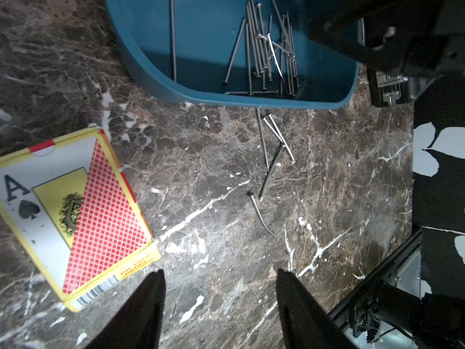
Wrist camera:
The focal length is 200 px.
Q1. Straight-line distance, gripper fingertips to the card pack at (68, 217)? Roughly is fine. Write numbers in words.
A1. four inches

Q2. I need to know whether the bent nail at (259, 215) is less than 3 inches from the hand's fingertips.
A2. no

